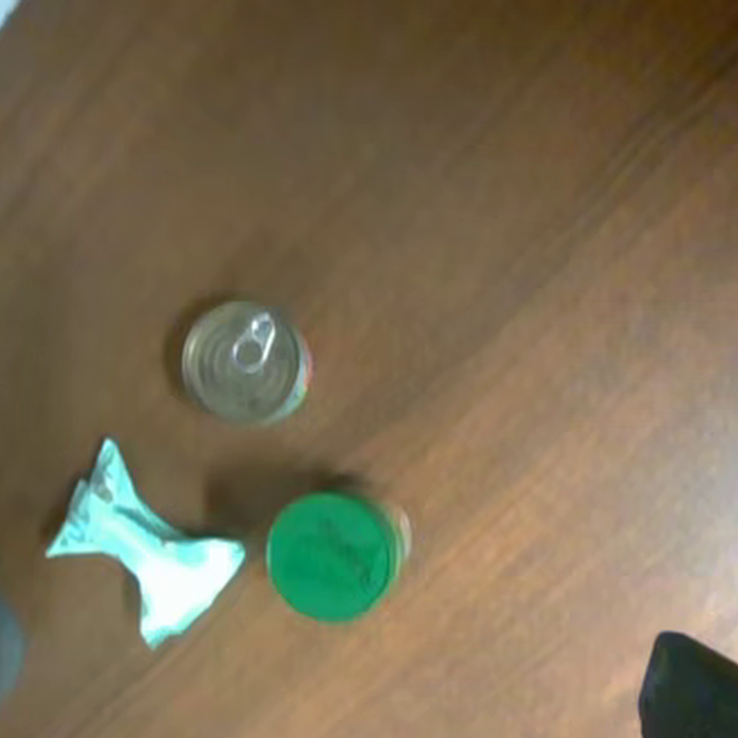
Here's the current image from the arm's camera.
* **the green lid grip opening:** 6.7 centimetres
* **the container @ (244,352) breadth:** 8.0 centimetres
